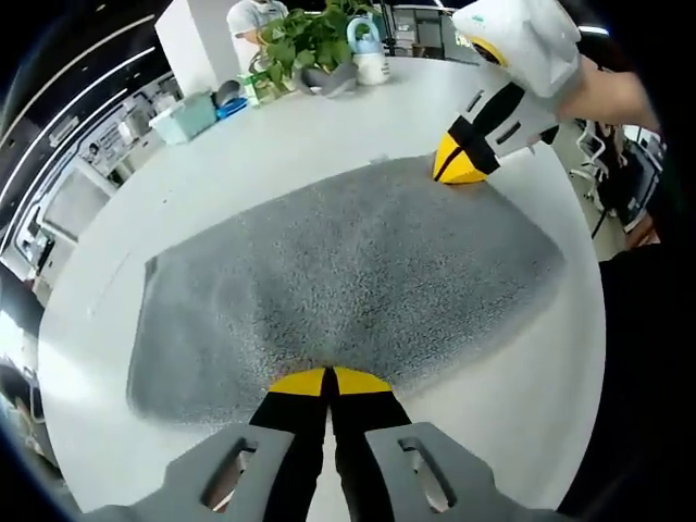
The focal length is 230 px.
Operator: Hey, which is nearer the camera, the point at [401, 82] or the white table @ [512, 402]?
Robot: the white table @ [512, 402]
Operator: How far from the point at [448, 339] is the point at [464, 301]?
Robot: 0.026 metres
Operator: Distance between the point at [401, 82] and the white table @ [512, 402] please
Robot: 0.710 metres
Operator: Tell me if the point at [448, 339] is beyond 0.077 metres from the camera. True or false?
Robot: true
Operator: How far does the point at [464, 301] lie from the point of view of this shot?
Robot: 0.122 metres
